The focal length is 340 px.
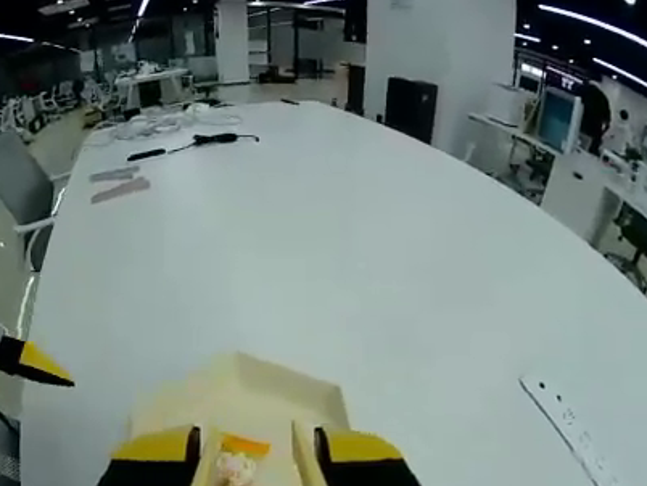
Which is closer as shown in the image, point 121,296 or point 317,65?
point 121,296

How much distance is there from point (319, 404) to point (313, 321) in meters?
0.129

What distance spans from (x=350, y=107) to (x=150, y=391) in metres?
3.640

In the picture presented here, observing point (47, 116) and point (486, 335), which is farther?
point (47, 116)

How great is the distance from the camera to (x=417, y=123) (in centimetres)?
255.1

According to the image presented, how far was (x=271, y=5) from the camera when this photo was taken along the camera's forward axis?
5.022m

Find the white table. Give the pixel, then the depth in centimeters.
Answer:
[395, 245], 58.2 centimeters

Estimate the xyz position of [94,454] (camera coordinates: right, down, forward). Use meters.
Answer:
(-0.212, 0.202, 0.221)

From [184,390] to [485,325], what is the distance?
400 mm

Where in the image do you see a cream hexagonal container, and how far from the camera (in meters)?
[242, 382], 0.317 meters

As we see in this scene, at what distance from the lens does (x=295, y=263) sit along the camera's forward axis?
0.514 m

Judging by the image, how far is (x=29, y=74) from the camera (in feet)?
12.827

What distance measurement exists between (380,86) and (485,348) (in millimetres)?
3079

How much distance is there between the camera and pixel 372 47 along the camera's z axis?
2909mm

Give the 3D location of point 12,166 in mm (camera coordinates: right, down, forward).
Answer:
(-1212, -363, 909)

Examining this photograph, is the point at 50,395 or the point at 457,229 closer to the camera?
the point at 50,395

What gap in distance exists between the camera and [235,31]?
506.2 cm

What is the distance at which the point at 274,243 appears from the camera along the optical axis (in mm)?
551

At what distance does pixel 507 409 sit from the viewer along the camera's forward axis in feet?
1.062
